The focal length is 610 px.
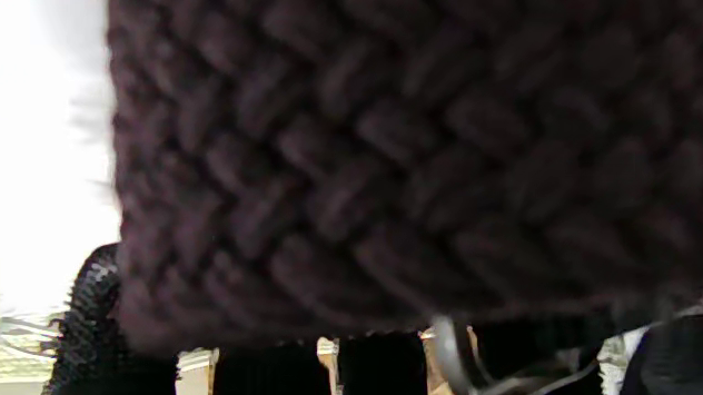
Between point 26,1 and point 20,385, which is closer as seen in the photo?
point 26,1

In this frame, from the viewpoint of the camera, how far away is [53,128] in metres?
0.088

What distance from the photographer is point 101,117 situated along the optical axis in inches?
3.43

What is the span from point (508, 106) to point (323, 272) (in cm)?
2.1

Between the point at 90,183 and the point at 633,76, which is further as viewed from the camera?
the point at 90,183

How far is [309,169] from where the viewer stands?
5.4cm

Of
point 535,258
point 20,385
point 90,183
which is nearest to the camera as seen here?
point 535,258

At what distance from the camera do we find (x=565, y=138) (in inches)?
2.03

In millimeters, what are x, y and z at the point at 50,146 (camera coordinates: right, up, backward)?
(-44, 7, -94)

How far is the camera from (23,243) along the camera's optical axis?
148 mm

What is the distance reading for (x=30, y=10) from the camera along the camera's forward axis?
0.200ft

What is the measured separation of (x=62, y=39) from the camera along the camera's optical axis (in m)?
0.066

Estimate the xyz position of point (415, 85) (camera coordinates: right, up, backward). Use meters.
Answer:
(0.006, 0.009, -0.052)

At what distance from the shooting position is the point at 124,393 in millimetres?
101

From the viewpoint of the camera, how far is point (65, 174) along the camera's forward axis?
107 millimetres

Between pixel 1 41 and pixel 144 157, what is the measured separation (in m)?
0.022

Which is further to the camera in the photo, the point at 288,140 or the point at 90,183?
the point at 90,183

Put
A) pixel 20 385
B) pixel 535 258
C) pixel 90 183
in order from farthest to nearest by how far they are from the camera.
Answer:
pixel 20 385 → pixel 90 183 → pixel 535 258

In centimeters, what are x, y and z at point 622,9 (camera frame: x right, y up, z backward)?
(2.4, 1.6, -5.2)

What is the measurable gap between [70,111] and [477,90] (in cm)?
5.7

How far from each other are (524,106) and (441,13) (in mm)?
10

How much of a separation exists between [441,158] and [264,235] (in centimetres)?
1.7
